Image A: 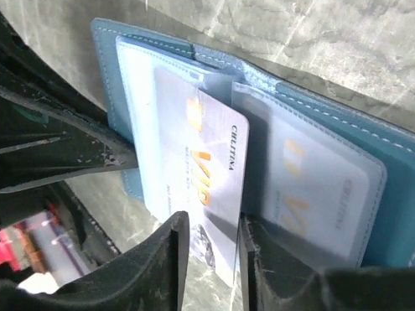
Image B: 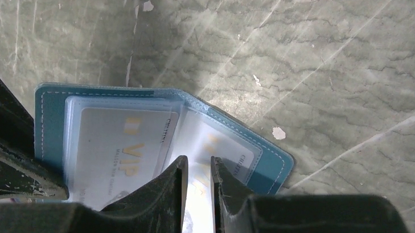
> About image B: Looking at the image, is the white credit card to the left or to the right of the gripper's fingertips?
Left
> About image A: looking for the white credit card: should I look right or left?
Right
